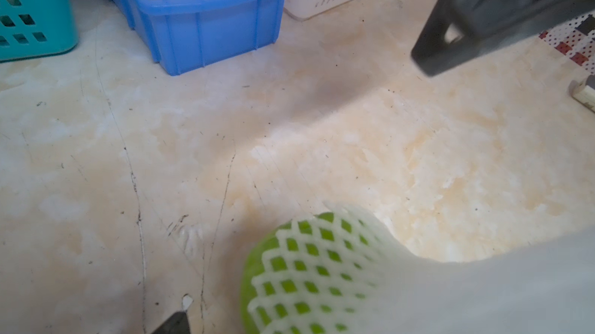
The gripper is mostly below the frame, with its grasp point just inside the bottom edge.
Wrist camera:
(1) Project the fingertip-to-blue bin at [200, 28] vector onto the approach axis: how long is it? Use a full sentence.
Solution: The gripper's remaining advance to be level with the blue bin at [200, 28] is 16.5 cm.
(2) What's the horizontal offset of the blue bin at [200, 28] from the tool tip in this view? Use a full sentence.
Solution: The left/right gap between the gripper fingers and the blue bin at [200, 28] measures 7.6 cm left.
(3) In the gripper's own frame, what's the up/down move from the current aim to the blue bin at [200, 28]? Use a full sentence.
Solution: To line the gripper up with the blue bin at [200, 28] in its own frame, it must move 9.9 cm up.
